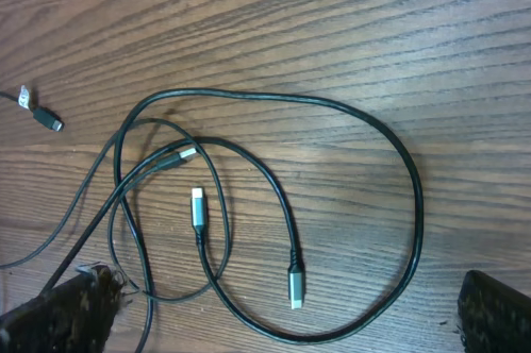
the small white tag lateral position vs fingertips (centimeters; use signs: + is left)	23.6
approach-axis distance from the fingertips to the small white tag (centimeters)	21.9
